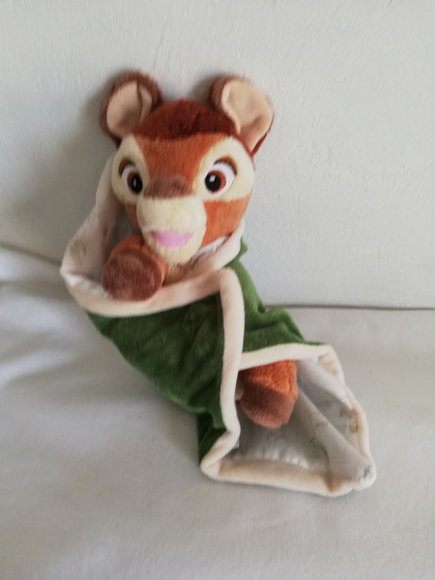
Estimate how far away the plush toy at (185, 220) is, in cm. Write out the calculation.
Edge pixels: (226, 74), (259, 425)
True size ≈ 30.3 cm
Apparent size = sqrt((259 - 226)^2 + (425 - 74)^2) = 353 px
Focal length ≈ 440 px
Distance from the camera = focal length * true size / apparent size = 440 * 30.3 / 353 = 37.8 cm
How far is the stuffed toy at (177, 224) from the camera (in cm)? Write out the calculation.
Edge pixels: (228, 75), (260, 426)
True size ≈ 30.2 cm
Apparent size = sqrt((260 - 228)^2 + (426 - 75)^2) = 352 px
Distance from the camera = focal length * true size / apparent size = 440 * 30.2 / 352 = 37.8 cm
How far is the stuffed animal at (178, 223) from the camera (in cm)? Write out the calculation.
Edge pixels: (233, 76), (263, 427)
True size ≈ 30.3 cm
Apparent size = sqrt((263 - 233)^2 + (427 - 76)^2) = 352 px
Distance from the camera = focal length * true size / apparent size = 440 * 30.3 / 352 = 37.9 cm
